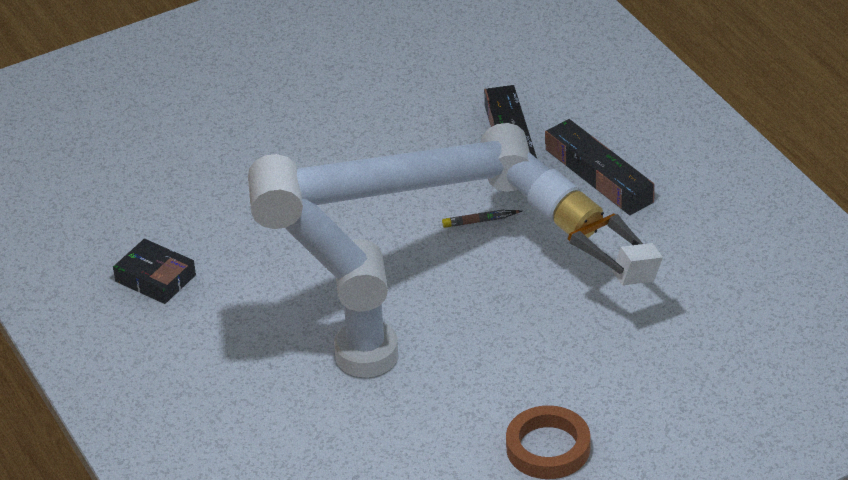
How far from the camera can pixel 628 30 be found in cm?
377.7

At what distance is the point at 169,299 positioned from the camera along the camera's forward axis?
334.4 centimetres

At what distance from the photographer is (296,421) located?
10.357 ft

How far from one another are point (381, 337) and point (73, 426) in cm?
42.8

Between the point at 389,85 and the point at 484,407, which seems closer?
the point at 484,407

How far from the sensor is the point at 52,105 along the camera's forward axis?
3.692 metres

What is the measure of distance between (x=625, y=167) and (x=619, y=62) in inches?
11.98

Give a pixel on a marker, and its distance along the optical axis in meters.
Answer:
(478, 217), 3.434 meters

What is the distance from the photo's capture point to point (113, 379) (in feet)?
10.600

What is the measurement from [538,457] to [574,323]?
281mm

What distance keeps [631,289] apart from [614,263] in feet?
0.535

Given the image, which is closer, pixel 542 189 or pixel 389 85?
pixel 542 189

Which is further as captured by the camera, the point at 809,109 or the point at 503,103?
the point at 809,109

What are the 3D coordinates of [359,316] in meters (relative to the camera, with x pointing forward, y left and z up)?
(3.159, 0.086, -0.102)

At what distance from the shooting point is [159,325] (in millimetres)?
3308

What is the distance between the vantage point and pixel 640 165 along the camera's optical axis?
11.565 feet

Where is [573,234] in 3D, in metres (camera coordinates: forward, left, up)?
(3.191, -0.201, 0.007)

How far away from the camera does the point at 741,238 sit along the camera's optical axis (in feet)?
11.135
